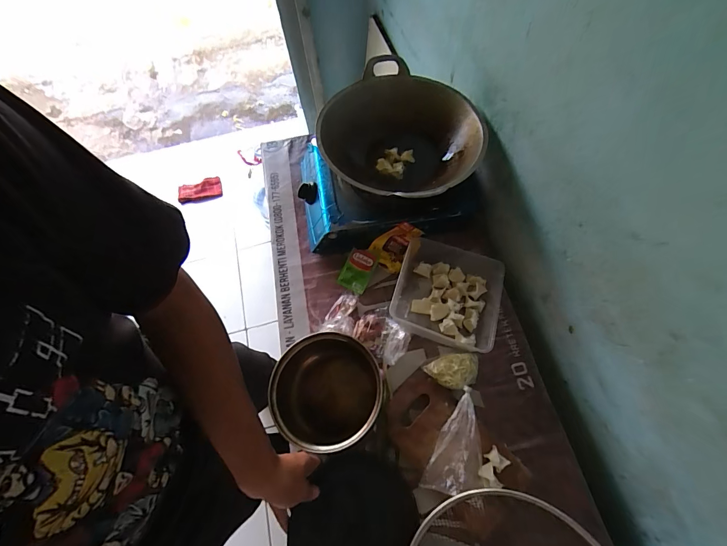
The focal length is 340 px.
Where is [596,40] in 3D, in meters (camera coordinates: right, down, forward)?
(0.290, -0.290, 0.427)

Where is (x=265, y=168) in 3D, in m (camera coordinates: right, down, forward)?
(-0.263, -0.282, 0.921)

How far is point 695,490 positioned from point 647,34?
0.552 meters

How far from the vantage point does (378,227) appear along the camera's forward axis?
714 mm

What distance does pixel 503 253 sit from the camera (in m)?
0.747

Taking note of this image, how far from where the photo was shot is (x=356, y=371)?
2.237 feet

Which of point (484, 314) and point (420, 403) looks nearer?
point (420, 403)

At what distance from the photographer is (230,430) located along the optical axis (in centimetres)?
42.7

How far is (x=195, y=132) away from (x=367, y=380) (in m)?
1.955

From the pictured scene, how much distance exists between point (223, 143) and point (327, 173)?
53.40 inches

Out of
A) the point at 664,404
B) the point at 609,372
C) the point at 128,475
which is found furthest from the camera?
the point at 609,372

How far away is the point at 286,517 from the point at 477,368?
39.5 cm

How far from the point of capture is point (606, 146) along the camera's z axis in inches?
17.36

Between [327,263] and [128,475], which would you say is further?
[327,263]

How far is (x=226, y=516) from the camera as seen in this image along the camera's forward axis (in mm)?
569

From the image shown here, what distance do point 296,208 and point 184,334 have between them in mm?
490

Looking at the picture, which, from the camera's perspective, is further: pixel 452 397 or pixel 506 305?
pixel 506 305

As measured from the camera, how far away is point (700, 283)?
0.373 m

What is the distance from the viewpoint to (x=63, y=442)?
0.757 ft

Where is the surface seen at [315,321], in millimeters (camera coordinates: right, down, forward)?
(-101, 103, 720)

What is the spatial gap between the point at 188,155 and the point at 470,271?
179.9cm

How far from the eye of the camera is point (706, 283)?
14.45 inches

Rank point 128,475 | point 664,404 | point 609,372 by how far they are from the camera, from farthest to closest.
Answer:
1. point 609,372
2. point 664,404
3. point 128,475
